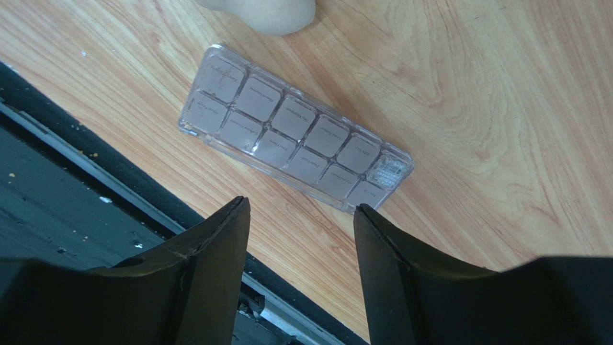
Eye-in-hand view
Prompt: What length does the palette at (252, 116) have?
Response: 12.8 centimeters

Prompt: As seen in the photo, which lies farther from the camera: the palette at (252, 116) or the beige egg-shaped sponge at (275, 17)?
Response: The palette

